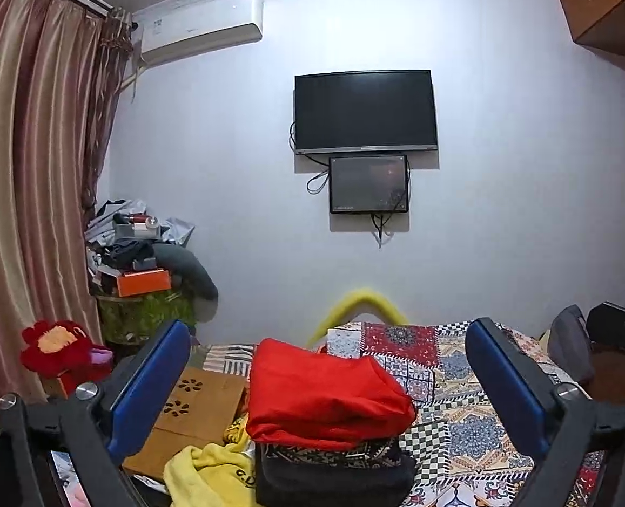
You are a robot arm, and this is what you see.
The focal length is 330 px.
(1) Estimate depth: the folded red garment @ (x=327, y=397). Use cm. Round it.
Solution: Approx. 40 centimetres.
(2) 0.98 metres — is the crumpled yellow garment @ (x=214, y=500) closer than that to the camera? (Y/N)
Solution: Y.
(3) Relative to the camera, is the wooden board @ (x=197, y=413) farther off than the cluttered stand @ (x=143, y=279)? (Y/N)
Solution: N.
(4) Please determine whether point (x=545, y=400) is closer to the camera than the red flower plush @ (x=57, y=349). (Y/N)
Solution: Y.
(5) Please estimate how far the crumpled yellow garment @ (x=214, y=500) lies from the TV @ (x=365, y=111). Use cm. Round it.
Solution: Approx. 158 centimetres.
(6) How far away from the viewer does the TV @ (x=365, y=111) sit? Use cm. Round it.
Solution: Approx. 148 centimetres.
